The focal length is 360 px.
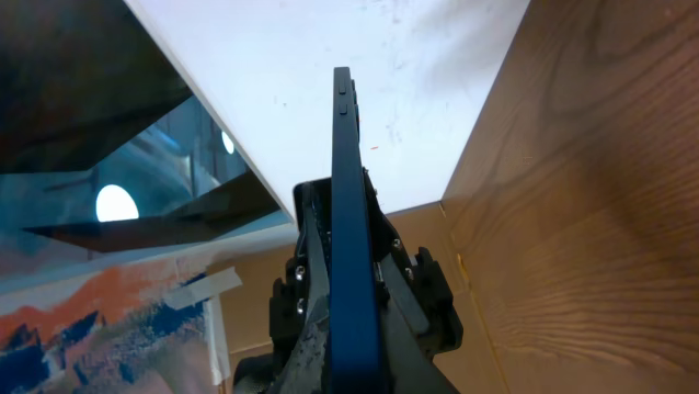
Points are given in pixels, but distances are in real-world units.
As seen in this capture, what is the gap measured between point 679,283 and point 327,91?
0.36 metres

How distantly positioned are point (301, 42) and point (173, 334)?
70.8cm

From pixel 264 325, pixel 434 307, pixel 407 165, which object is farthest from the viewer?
pixel 264 325

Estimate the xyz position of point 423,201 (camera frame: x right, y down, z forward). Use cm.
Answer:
(17.7, 1.0, 85.3)

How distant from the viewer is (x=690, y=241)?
0.828 feet

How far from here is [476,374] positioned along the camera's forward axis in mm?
751

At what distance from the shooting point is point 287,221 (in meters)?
0.86

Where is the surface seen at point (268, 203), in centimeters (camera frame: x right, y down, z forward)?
(-17.9, 1.5, 79.0)

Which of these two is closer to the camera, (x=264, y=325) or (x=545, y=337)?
(x=545, y=337)

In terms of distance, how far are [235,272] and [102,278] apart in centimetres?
29.9

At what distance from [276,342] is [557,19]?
35.8cm

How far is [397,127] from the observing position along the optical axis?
0.52 m

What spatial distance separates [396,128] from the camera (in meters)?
0.52

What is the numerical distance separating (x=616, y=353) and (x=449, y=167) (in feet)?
1.33

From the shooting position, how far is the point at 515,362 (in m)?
0.64

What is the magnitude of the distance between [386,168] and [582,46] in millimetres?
371

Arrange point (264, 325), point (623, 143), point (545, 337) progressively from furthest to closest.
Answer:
point (264, 325) → point (545, 337) → point (623, 143)

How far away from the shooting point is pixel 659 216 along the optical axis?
27.2 centimetres

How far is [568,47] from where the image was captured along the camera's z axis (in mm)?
318

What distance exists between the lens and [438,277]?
210mm

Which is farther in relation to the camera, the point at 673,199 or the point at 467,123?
the point at 467,123

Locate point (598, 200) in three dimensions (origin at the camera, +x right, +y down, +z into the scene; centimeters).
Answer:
(23.3, 0.3, 33.1)

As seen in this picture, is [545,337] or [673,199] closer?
[673,199]
